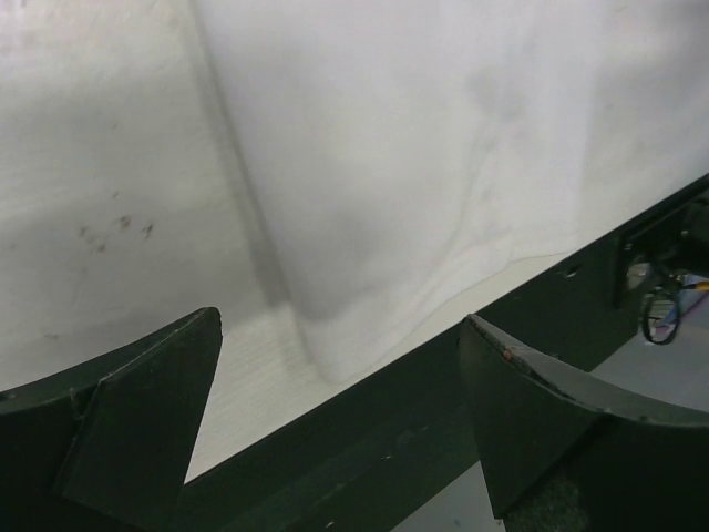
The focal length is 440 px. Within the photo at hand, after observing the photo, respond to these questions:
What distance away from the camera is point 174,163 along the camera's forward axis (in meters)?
0.146

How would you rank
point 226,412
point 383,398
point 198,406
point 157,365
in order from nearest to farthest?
point 157,365, point 198,406, point 226,412, point 383,398

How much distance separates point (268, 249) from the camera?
176mm

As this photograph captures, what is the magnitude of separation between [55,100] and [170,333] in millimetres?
75

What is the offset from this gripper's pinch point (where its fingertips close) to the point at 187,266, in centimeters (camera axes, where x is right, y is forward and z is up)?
(-5.6, 1.1, 1.9)

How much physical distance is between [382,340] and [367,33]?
14.3 cm

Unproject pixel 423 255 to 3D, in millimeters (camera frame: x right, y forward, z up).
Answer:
(37, 225, 8)

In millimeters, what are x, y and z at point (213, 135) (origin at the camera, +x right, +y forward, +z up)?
(-48, 150, 47)

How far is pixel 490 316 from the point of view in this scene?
276 mm

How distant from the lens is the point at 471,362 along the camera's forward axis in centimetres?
13.2

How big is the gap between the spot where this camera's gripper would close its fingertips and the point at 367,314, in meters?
0.069

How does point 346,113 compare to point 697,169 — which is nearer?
point 346,113

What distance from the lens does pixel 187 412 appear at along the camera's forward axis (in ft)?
0.399

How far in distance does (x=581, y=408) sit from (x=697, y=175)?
41.8 centimetres

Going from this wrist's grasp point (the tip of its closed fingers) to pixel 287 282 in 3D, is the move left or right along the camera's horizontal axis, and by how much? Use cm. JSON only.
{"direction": "left", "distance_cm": 2.3}

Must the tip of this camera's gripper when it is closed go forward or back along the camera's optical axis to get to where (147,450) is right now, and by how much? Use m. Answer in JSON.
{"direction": "back", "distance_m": 0.051}

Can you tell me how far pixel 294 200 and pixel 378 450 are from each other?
0.534 ft

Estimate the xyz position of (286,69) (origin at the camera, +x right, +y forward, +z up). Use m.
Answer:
(-0.024, 0.156, 0.073)

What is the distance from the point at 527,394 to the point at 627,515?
0.030 metres

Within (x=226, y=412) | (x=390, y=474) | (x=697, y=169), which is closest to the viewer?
(x=226, y=412)

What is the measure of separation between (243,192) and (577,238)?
0.796ft

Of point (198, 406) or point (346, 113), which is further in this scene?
point (346, 113)

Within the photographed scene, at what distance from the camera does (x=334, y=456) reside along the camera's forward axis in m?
0.238

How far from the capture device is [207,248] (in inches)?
6.40

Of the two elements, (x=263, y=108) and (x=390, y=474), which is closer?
(x=263, y=108)

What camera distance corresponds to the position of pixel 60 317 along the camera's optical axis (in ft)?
0.469

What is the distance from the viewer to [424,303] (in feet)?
0.779
